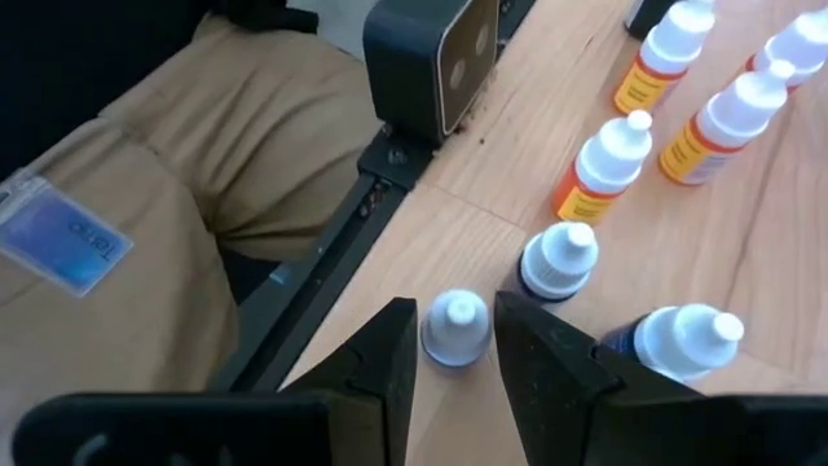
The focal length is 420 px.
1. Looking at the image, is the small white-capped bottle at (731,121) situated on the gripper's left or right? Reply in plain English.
In the photo, the small white-capped bottle at (731,121) is found to the right of the gripper.
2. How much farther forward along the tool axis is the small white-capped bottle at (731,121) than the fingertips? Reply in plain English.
The axial distance from the jaws to the small white-capped bottle at (731,121) is 1.4 inches.
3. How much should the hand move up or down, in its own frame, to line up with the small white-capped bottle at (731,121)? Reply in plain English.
The gripper's vertical error to the small white-capped bottle at (731,121), expressed in its own frame, is 1.7 inches up.
